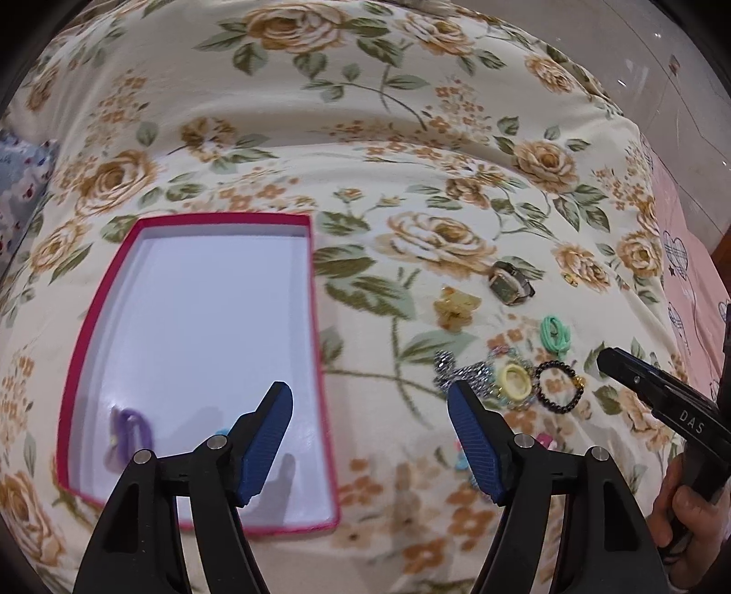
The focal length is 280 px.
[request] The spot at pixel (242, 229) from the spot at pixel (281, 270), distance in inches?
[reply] roughly 3 in
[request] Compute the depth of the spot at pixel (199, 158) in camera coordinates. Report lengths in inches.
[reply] roughly 13 in
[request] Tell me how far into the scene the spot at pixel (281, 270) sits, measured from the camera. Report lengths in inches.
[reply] roughly 11 in
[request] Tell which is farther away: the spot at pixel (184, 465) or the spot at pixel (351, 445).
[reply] the spot at pixel (351, 445)
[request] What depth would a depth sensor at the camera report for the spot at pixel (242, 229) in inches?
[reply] roughly 11 in
